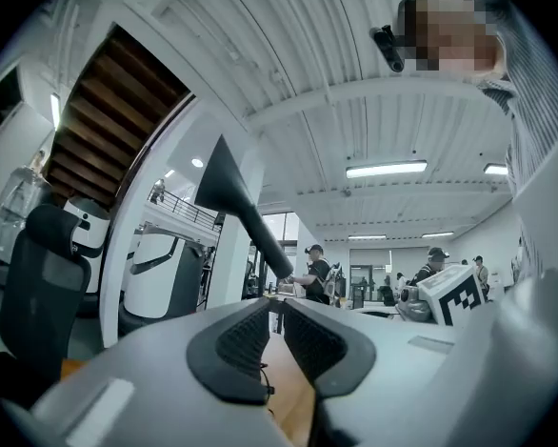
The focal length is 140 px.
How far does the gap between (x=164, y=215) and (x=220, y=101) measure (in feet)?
20.990

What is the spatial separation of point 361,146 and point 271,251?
7.644 feet

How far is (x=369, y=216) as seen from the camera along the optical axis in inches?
149.32

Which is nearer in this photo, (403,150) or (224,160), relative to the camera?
(224,160)

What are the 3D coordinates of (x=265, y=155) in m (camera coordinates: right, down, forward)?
(-0.194, -0.958, 1.931)

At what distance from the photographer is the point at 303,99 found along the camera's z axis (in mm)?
1279

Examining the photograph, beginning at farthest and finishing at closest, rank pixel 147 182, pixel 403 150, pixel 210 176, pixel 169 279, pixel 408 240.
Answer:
pixel 408 240
pixel 403 150
pixel 169 279
pixel 147 182
pixel 210 176

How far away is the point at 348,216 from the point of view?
3.993m

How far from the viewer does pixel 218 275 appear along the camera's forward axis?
1.259 m

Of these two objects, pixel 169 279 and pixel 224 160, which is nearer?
pixel 224 160

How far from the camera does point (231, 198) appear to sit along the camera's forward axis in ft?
0.826

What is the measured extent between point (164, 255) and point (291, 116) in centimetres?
214.5

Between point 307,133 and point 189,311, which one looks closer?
point 189,311

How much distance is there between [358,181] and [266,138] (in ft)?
6.240

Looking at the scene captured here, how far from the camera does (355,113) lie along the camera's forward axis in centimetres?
141.7

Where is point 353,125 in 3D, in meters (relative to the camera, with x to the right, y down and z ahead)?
(0.974, -1.296, 1.568)

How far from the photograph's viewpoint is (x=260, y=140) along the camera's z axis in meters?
1.866

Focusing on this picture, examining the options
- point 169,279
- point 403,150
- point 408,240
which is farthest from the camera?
point 408,240

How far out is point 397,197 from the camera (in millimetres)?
2718

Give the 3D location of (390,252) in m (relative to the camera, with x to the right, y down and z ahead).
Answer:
(4.561, 1.126, 4.934)

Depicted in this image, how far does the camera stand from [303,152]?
2186 millimetres

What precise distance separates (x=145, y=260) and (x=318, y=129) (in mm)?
2497

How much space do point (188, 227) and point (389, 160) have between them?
26.459 ft
